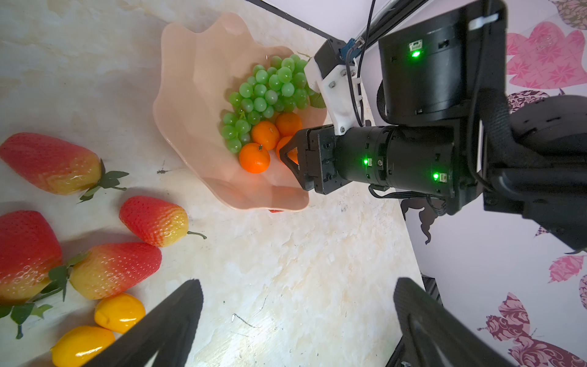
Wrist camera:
### From the tips of the fingers, how far is it to the peach-pink fruit bowl at (191, 63) (meters)? A rough figure will do. Number only.
0.27

